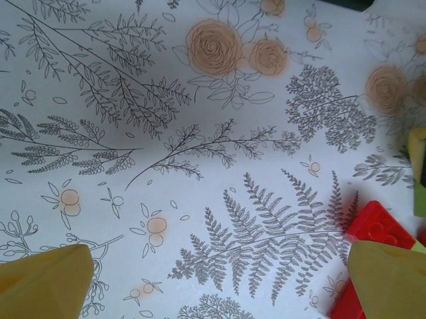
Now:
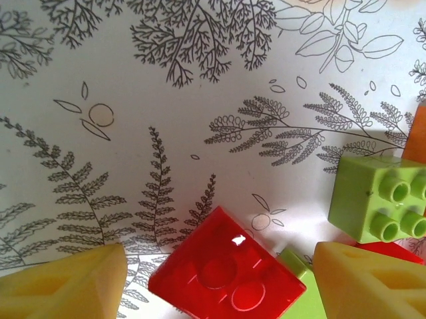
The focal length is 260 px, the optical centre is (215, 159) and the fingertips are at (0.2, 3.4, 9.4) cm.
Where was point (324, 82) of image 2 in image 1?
[400, 145]
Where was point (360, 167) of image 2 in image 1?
out of view
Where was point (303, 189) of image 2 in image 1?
[398, 197]
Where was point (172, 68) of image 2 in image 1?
[339, 146]
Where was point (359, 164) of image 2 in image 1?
out of view
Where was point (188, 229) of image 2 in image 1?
[347, 218]
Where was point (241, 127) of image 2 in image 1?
[367, 168]
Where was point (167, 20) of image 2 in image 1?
[337, 128]
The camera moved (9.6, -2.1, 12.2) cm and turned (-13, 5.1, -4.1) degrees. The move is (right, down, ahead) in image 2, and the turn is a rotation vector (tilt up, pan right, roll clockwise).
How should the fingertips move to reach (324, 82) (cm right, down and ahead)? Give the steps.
In image 1: (400, 145)
Lens distortion: small
Without the rotation = (400, 145) rotated by (13, -5.1, 4.1) degrees = (375, 99)
Disparity in x = 375 - 324 = 51 px
Pixels from centre = 375 - 215 = 160 px
Depth = (focal length · move right - pixels from centre · move ahead) / disparity = (260 · 9.6 - 160 · 12.2) / 51 = (2496 - 1952) / 51 = 544 / 51 = 10.7 cm
Right of the camera = (x - centre x) · depth / focal length = (324 - 215) · 10.7 / 260 = 4.5 cm
Down from the camera = (y - centre y) · depth / focal length = (82 - 159) · 10.7 / 260 = -3.2 cm
From the fingertips = (right, down, depth) - fingertips = (4.5, -3.2, 10.7) - (0.2, 3.4, 9.4) = (4.3, -6.6, 1.3) cm
Between the fingers? no
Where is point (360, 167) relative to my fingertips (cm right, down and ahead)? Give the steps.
In image 1: out of view, so can't triangulate
Estimated depth ≈ 10.2 cm
Right of the camera = (x - centre x) · depth / focal length = (360 - 215) · 10.2 / 260 = 5.7 cm
Down from the camera = (y - centre y) · depth / focal length = (167 - 159) · 10.2 / 260 = 0.3 cm
From the fingertips = (right, down, depth) - fingertips = (5.7, 0.3, 10.2) - (0.2, 3.4, 9.4) = (5.5, -3.1, 0.8) cm
Between the fingers? no
